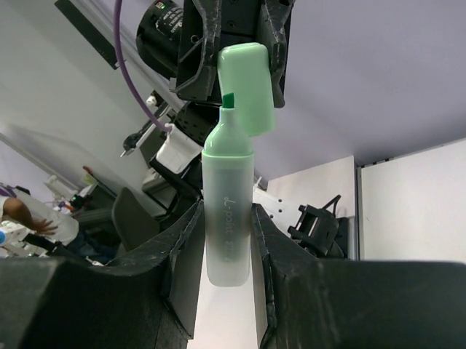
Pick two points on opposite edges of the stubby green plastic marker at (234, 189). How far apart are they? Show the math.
Physical span ≈ 2.3 cm
Edge pixels: (204, 189), (251, 189)
Span in pixels = 251 − 204 = 47 px
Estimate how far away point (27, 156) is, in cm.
254.6
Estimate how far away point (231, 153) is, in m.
0.127
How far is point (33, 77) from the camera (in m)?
2.297
